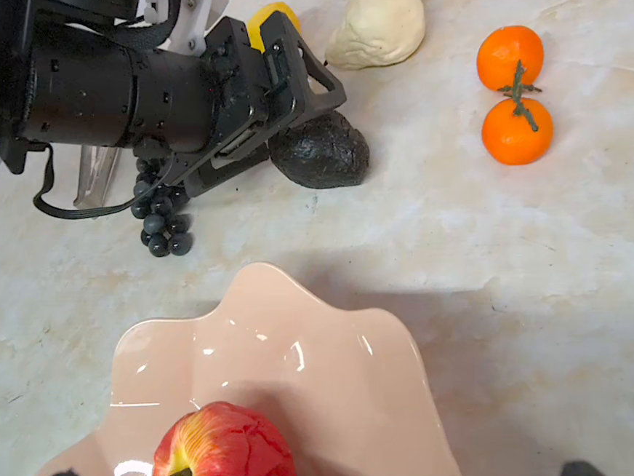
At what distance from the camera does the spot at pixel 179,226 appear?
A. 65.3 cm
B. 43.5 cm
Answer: B. 43.5 cm
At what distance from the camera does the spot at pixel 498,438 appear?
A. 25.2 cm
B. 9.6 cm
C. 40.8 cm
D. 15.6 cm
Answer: A. 25.2 cm
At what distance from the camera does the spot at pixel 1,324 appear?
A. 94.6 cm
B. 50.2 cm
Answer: B. 50.2 cm
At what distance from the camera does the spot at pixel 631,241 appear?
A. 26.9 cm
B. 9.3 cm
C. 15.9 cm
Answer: A. 26.9 cm
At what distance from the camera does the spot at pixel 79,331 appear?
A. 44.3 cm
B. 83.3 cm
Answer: A. 44.3 cm
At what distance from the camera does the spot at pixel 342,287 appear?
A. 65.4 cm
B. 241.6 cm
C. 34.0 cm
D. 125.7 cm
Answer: C. 34.0 cm
